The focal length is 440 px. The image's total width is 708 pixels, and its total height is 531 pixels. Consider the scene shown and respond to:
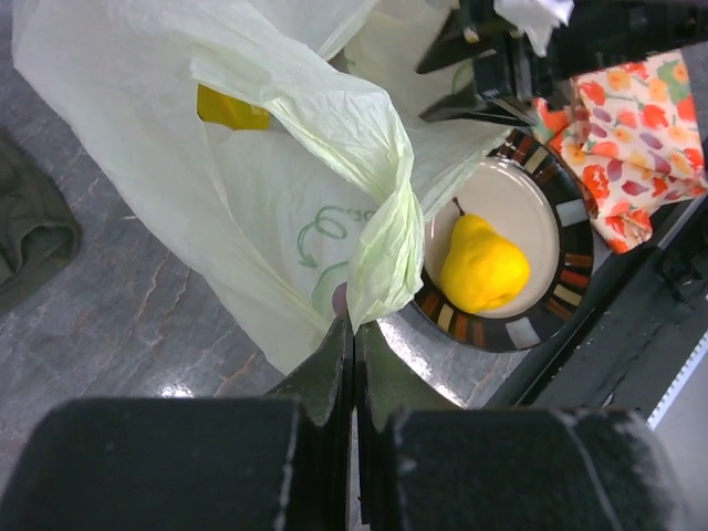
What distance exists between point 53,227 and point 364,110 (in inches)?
11.65

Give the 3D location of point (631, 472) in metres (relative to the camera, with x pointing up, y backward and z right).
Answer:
(-0.015, -0.030, 0.019)

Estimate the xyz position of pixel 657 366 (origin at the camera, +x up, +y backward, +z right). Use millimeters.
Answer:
(-109, -470, 326)

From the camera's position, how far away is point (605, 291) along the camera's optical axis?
478mm

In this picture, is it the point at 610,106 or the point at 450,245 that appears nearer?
the point at 450,245

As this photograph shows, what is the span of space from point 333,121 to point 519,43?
0.13m

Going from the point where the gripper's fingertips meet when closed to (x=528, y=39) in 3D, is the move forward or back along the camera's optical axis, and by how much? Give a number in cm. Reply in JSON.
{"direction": "forward", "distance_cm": 5.0}

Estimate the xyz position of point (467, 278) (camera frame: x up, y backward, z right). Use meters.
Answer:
(-0.009, -0.356, 0.088)

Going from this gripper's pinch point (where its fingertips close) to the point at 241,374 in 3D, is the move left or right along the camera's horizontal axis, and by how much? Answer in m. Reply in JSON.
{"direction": "left", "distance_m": 0.094}

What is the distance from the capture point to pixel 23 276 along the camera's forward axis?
1.022 ft

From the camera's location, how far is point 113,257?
33.5 cm

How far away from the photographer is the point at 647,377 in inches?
18.24

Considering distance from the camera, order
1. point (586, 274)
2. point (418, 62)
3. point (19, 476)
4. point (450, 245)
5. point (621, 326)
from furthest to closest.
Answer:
point (621, 326) > point (586, 274) > point (450, 245) > point (418, 62) > point (19, 476)

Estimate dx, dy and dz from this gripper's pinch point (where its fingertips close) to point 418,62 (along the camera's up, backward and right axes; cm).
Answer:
(16.3, -15.6, 4.3)

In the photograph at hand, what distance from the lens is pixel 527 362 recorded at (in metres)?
0.43

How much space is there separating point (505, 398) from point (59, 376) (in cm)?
38.0

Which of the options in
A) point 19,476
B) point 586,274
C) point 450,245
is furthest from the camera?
point 586,274

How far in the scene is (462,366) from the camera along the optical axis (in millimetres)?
407

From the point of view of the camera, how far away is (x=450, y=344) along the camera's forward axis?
40.7cm

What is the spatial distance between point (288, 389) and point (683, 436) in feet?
1.84

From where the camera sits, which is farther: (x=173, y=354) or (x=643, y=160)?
(x=643, y=160)

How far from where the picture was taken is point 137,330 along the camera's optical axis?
332 millimetres

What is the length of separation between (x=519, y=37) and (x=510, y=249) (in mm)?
190

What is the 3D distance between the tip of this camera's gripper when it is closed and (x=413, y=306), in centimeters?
23.4

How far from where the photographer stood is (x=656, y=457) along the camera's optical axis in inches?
1.24

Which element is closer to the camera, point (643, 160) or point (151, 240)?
point (151, 240)

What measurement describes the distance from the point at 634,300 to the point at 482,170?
231 mm
